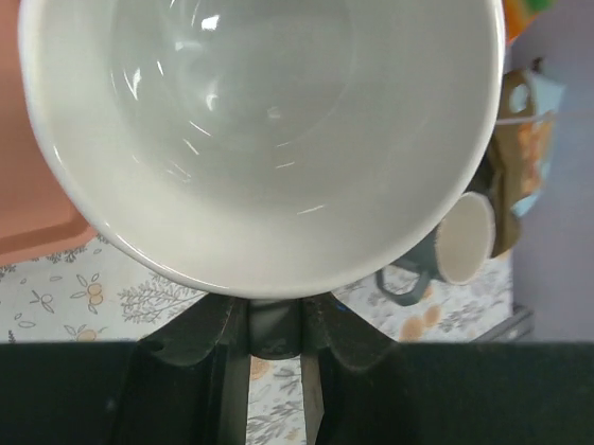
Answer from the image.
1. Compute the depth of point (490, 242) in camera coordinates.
It's 39.0 cm away.
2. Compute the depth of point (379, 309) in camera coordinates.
It's 48.2 cm away.
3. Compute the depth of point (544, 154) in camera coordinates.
It's 50.7 cm away.
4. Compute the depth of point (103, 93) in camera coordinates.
It's 8.9 cm away.
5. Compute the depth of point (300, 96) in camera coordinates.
It's 12.4 cm away.
